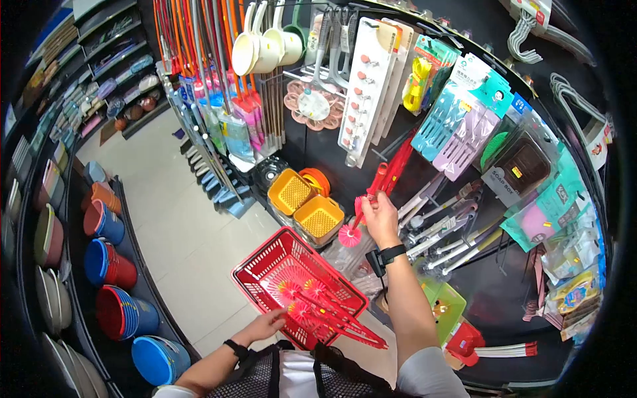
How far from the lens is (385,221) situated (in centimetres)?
44.1

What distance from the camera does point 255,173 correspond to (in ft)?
4.432

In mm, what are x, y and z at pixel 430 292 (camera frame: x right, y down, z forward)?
(667, 568, 874)

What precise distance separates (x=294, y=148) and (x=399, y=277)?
1182mm

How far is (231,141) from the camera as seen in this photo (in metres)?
1.302

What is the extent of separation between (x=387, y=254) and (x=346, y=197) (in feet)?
3.233

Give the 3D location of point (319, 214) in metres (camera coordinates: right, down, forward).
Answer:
(0.061, 0.147, 1.236)

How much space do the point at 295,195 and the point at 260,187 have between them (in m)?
0.242

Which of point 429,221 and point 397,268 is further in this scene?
point 429,221

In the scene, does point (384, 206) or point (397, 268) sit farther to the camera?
point (384, 206)

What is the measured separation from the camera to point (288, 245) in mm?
947

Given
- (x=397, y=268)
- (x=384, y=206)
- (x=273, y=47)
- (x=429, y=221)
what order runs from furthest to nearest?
(x=429, y=221) → (x=273, y=47) → (x=384, y=206) → (x=397, y=268)

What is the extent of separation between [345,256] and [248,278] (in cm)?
57.1

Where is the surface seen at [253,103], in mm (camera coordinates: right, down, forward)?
(-315, -487, 1057)

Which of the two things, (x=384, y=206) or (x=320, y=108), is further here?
(x=320, y=108)

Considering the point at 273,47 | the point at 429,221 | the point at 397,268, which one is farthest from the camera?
the point at 429,221

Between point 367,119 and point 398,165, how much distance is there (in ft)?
0.874

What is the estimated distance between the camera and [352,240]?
2.523 feet

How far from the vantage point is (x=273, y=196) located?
123.9 cm

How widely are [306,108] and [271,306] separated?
0.880 m

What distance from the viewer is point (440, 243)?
754 millimetres

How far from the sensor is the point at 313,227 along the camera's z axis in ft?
3.974

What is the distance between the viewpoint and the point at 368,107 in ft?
1.463
